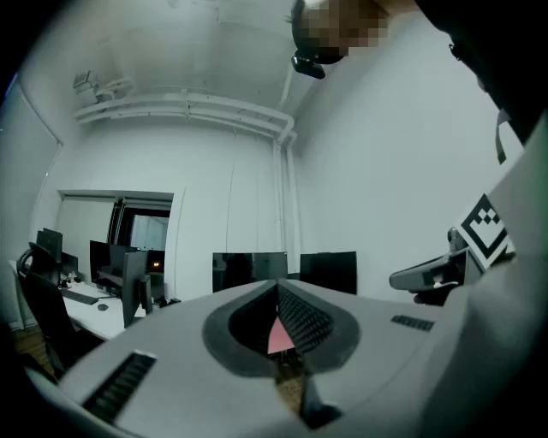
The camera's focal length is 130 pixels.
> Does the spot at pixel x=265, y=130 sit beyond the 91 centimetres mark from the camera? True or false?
True
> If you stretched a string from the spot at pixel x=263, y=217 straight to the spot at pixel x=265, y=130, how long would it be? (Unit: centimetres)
Roughly 122.8 centimetres
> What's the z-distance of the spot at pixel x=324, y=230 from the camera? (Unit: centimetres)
Roughly 132.1 centimetres
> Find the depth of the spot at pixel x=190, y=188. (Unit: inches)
Roughly 45.9 inches
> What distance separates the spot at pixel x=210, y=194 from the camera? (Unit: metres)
Roughly 1.231 metres
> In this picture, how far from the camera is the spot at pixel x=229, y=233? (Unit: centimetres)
Roughly 121.8 centimetres
